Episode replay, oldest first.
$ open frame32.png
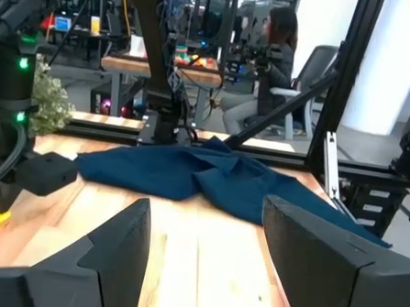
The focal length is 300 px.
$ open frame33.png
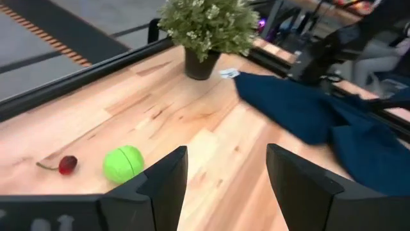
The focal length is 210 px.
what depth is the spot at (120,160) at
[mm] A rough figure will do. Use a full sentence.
The estimated depth of the spot at (120,160) from the camera is 263mm.
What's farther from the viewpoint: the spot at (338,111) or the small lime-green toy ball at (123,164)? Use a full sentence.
Of the spot at (338,111) and the small lime-green toy ball at (123,164), the one with the larger depth is the spot at (338,111).
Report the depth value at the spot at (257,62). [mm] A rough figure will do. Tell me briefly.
The depth of the spot at (257,62) is 625mm.
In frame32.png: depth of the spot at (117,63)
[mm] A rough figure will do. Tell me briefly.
The spot at (117,63) appears at a camera distance of 1890mm.
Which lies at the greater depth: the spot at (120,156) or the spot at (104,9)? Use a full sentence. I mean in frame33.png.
Of the spot at (120,156) and the spot at (104,9), the one with the larger depth is the spot at (104,9).
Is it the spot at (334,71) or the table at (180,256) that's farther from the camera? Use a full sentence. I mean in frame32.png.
Between the spot at (334,71) and the table at (180,256), the more distant from the lens is the spot at (334,71).
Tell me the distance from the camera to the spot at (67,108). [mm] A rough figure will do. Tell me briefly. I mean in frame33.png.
The spot at (67,108) is at a depth of 346mm.
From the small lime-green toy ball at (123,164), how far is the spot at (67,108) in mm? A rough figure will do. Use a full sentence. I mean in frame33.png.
As the crow flies, the small lime-green toy ball at (123,164) to the spot at (67,108) is 171mm.
